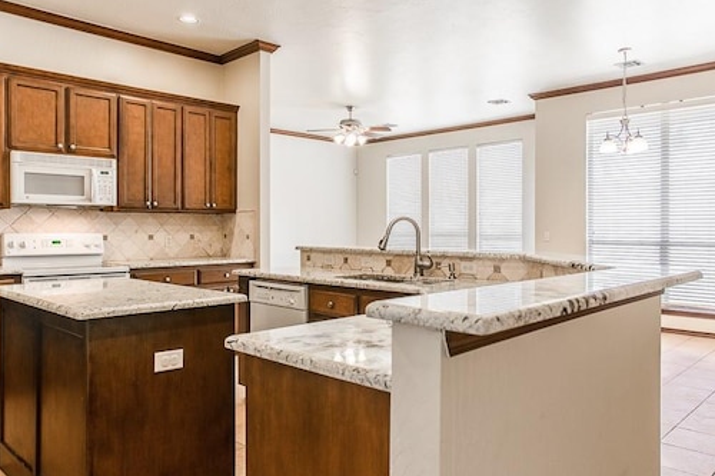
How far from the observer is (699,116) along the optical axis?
18.2 feet

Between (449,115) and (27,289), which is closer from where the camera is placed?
(27,289)

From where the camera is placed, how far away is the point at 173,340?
2.24 m

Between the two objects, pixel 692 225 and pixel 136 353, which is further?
pixel 692 225

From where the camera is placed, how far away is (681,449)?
2.96 meters

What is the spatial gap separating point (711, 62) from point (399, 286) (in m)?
4.49

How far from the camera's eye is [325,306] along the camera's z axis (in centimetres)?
358

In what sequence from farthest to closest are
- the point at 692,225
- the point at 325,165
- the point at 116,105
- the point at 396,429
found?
the point at 325,165, the point at 692,225, the point at 116,105, the point at 396,429

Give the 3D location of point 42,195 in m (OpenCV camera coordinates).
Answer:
(-2.39, -0.33, 4.19)

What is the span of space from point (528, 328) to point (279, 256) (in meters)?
8.14

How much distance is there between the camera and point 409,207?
964cm

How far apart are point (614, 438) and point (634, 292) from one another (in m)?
0.53

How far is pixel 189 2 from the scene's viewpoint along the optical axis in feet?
13.2

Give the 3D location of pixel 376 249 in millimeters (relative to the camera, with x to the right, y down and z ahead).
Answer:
(150, 86, 4123)

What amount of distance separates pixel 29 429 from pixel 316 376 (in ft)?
6.25

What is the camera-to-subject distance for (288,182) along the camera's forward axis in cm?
930

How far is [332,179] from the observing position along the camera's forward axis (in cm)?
1000

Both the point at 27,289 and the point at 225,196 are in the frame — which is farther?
the point at 225,196

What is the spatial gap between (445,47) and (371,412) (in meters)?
4.50

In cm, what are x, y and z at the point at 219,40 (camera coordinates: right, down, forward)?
(-123, -177, 486)

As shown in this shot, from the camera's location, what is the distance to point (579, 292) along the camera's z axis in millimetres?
1181

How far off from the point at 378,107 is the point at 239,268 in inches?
140

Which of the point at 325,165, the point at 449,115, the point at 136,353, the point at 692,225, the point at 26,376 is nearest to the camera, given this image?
the point at 136,353
